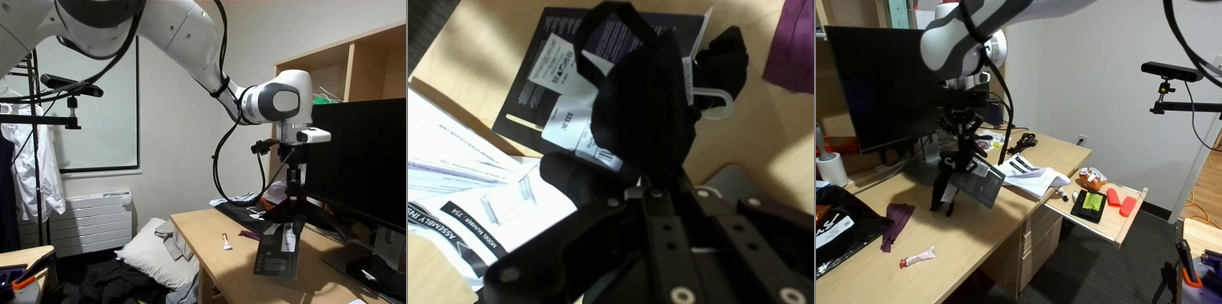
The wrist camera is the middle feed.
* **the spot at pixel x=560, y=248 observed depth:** 0.09 m
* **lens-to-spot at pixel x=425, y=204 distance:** 0.40 m
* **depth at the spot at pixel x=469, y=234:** 0.43 m
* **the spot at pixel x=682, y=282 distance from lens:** 0.07 m
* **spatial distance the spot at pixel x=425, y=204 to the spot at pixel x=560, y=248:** 0.38 m
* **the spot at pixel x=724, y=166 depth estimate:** 0.40 m
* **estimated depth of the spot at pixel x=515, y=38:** 0.33 m
